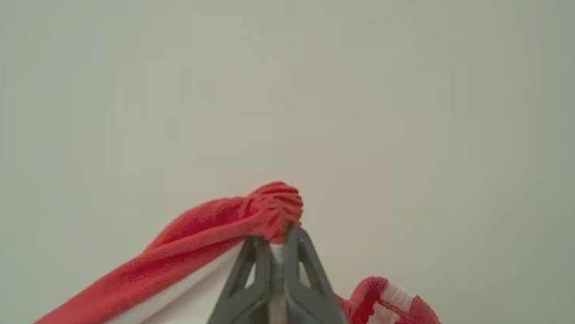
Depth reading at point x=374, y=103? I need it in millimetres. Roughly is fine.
431 millimeters.
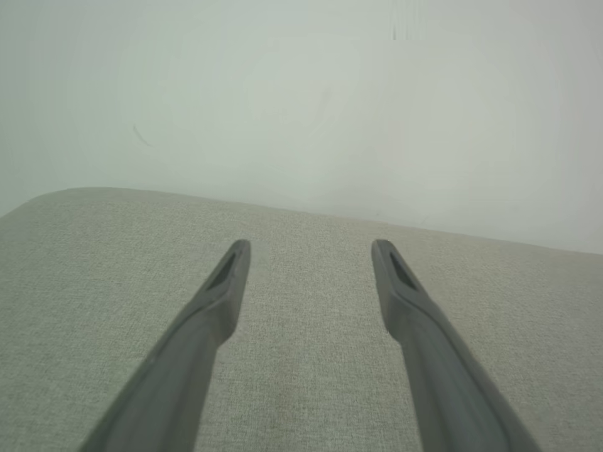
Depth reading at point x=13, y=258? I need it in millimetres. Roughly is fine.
276 millimeters.
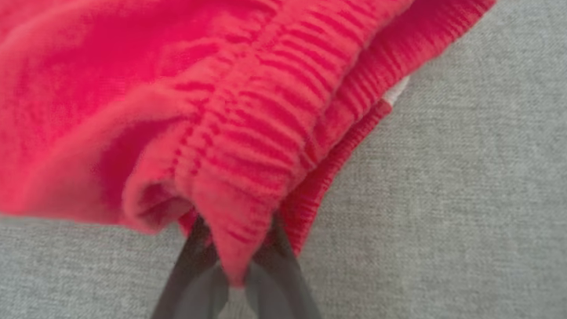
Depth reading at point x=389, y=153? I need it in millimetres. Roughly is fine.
119 millimeters.
